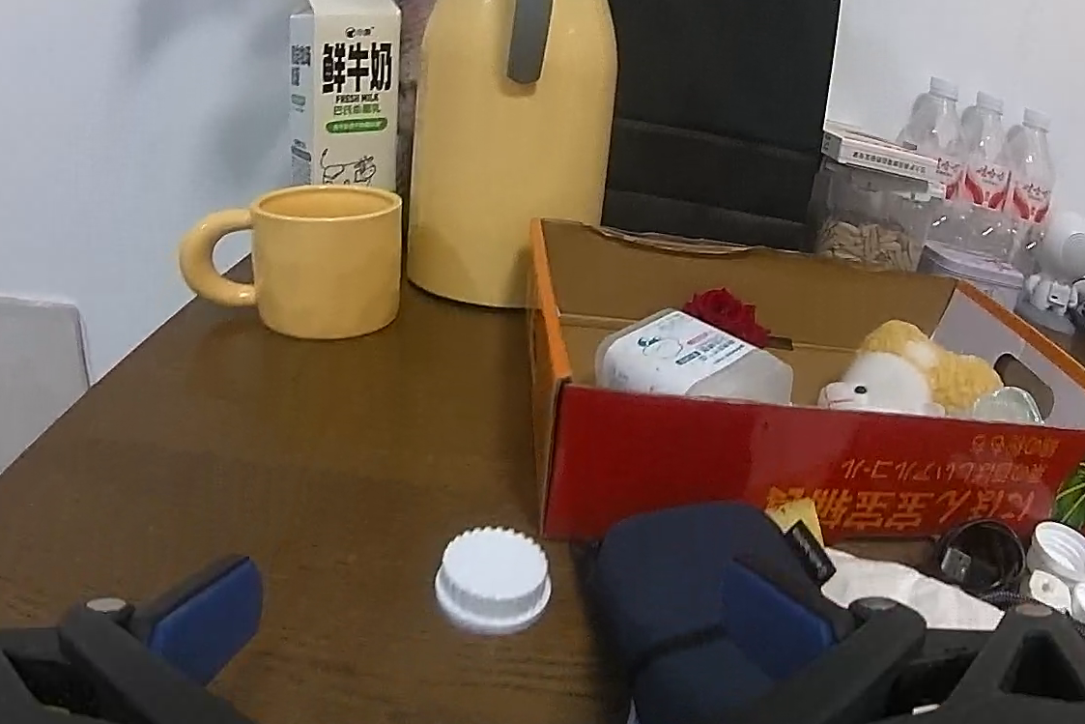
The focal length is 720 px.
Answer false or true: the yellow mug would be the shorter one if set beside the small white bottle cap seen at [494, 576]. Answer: false
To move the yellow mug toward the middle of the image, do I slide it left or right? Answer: right
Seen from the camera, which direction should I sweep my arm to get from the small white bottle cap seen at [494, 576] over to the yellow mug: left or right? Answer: left
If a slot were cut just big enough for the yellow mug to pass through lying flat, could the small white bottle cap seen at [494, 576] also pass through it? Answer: yes
